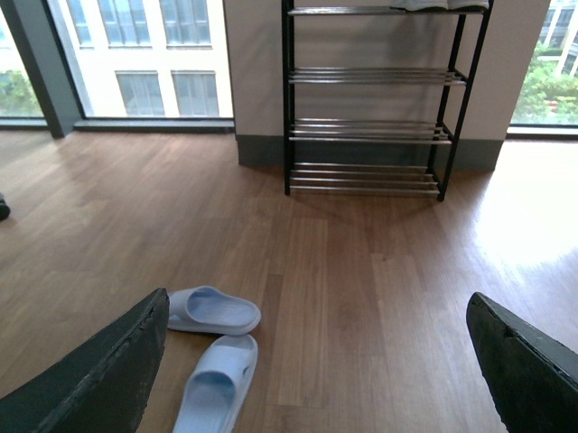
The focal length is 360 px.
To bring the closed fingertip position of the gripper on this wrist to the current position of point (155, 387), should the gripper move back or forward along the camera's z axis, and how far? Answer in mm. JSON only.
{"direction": "forward", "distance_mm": 516}

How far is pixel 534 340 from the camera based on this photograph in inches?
3.03

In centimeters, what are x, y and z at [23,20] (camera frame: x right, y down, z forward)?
(-111.9, -84.7, 150.6)

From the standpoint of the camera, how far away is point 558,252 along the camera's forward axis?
0.913m

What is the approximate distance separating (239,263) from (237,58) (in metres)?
0.683

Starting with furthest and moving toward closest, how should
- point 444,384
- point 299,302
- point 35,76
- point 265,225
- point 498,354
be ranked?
1. point 35,76
2. point 265,225
3. point 299,302
4. point 444,384
5. point 498,354

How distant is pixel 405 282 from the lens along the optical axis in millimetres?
833

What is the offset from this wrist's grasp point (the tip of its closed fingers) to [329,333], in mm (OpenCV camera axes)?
(72, 202, 616)

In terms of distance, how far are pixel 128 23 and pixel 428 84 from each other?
141.5cm

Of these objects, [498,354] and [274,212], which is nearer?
[498,354]

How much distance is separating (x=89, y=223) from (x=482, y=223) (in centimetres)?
116.2

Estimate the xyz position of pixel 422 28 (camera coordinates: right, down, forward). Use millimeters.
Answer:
(389, -564, 1043)

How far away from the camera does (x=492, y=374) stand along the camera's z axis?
0.286ft

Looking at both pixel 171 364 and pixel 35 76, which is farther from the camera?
pixel 35 76

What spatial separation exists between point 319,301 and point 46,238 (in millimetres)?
799

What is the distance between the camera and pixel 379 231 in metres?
1.009

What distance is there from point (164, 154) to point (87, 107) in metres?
0.670

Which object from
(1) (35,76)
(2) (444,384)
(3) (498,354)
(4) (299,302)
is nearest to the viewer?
(3) (498,354)

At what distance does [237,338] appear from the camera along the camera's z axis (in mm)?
661

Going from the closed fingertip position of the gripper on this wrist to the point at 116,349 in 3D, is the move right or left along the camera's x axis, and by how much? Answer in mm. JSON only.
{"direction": "left", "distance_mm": 43}

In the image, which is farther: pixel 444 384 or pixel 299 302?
pixel 299 302

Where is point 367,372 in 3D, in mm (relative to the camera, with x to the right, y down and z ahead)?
(140, 272, 643)

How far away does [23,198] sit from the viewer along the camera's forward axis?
1.228m

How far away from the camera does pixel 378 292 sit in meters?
0.807

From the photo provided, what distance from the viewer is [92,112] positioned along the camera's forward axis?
6.238 feet

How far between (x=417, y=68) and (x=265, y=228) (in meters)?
0.689

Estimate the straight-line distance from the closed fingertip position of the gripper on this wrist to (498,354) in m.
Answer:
0.046
